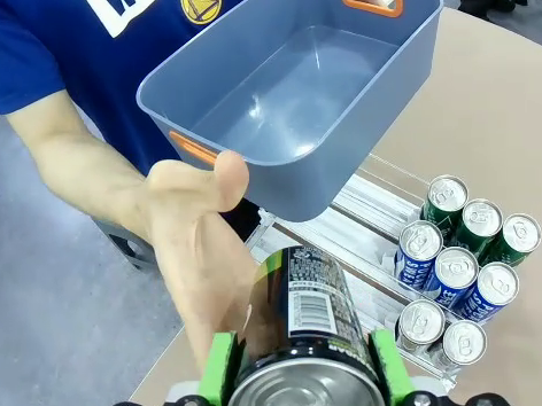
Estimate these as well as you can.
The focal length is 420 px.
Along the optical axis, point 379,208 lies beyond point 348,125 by 32.6 centimetres.
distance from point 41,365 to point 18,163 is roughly 128.3 centimetres
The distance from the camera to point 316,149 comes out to 28.7 centimetres.
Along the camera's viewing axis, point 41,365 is 158.3 centimetres out.
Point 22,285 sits 180.8 centimetres from the camera.
